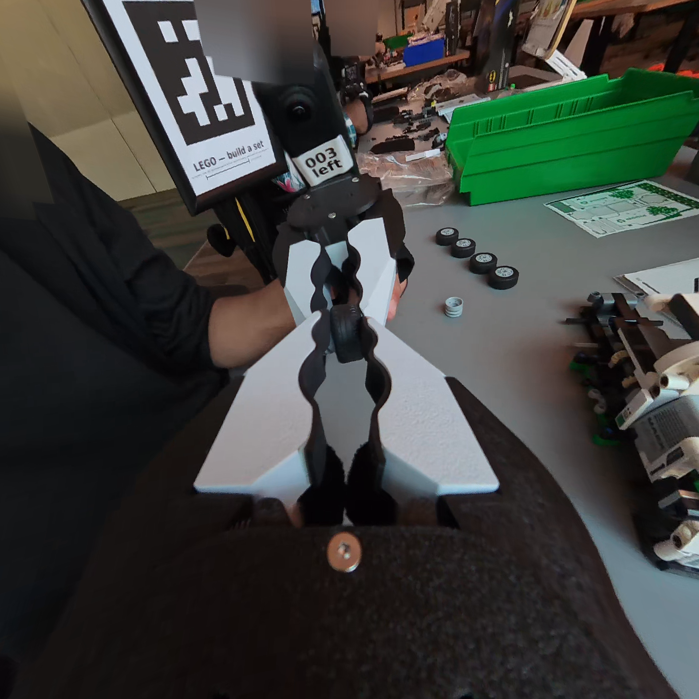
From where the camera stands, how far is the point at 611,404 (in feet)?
0.639

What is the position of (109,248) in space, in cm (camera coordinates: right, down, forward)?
(-24.9, -10.4, 30.4)

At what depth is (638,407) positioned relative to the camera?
0.165 meters

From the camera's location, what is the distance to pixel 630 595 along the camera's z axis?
15.0cm

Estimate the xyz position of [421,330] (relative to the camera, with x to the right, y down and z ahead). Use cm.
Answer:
(7.6, -2.1, 31.2)

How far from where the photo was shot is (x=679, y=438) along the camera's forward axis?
14.6cm

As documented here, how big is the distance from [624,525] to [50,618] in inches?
15.01

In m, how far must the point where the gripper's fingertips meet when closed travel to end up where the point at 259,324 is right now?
0.231

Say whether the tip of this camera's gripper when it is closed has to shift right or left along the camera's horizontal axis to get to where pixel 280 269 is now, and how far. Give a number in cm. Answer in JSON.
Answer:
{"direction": "left", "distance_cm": 4.6}

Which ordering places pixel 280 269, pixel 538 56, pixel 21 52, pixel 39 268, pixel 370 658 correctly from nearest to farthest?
pixel 370 658 < pixel 280 269 < pixel 39 268 < pixel 538 56 < pixel 21 52

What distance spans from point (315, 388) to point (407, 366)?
34mm

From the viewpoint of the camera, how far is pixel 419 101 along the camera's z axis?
4.286ft

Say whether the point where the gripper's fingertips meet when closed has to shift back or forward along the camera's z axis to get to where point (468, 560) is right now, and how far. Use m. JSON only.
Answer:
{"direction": "back", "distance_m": 0.104}

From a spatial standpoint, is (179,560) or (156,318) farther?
(156,318)

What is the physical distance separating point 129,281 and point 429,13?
3.301 meters

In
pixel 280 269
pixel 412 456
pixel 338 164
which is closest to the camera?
pixel 412 456

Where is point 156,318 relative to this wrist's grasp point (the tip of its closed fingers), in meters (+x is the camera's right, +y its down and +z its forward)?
(-0.223, -0.021, 0.187)

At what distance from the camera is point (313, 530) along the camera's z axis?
0.052 metres

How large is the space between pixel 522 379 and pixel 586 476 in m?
0.081

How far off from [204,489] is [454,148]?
27.20 inches

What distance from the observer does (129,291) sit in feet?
1.027

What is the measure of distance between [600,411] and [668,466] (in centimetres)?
6.0

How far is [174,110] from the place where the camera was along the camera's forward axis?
1.430 ft

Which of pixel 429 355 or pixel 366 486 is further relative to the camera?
pixel 429 355

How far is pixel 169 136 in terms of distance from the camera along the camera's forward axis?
1.444 feet

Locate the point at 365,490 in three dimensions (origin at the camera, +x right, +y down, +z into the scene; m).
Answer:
(0.011, 0.101, 0.209)
